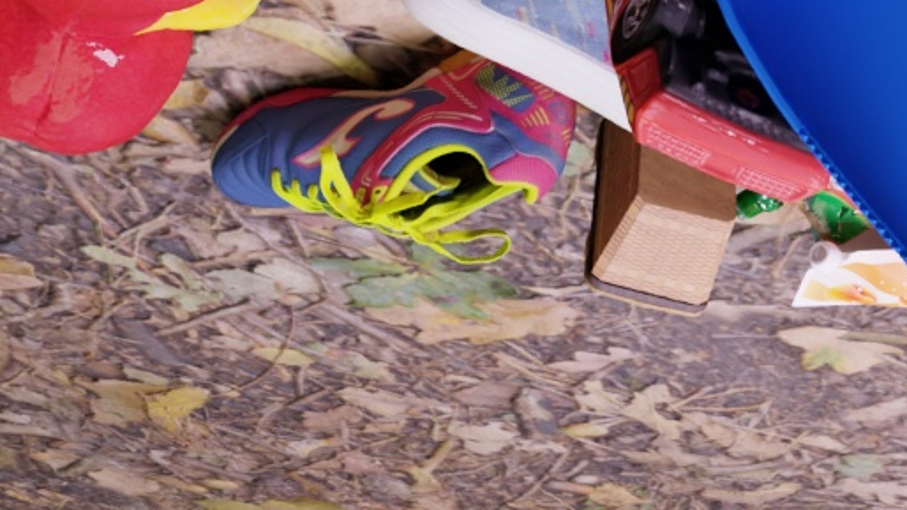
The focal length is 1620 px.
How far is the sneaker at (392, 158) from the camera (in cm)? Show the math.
Edges: (249, 107), (551, 188)
Actual size parallel to the image plane ~ 16.1 cm
Size in the image = sqrt((551 - 249)**2 + (188 - 107)**2) = 313 px
Distance = focal length * actual size / size in the image = 1620 * 16.1 / 313 = 83.3 cm
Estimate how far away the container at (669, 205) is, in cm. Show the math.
Edges: (672, 158), (623, 299)
Actual size parallel to the image plane ~ 7.3 cm
Size in the image = sqrt((672 - 623)**2 + (299 - 158)**2) = 149 px
Distance = focal length * actual size / size in the image = 1620 * 7.3 / 149 = 79.4 cm
